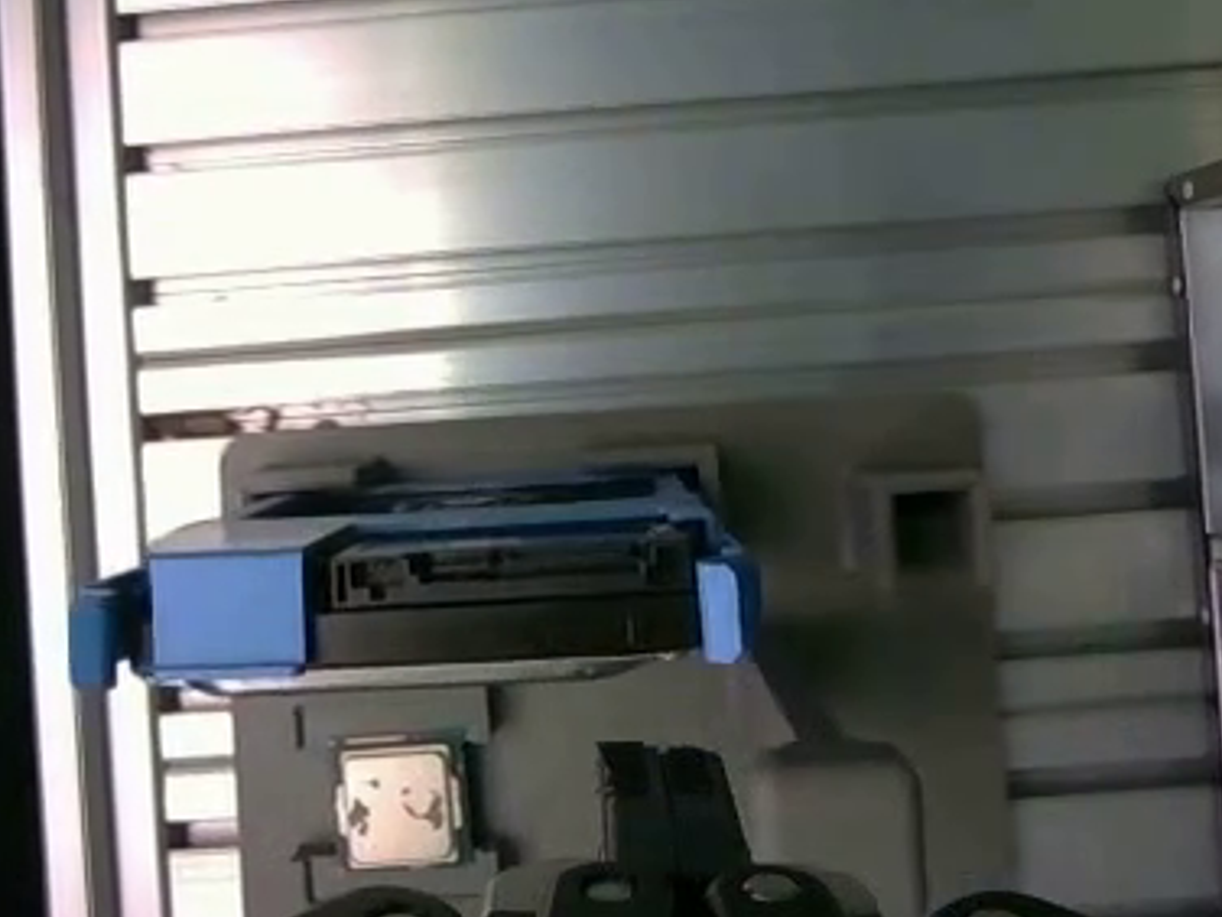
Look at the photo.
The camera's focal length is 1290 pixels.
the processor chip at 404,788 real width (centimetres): 3
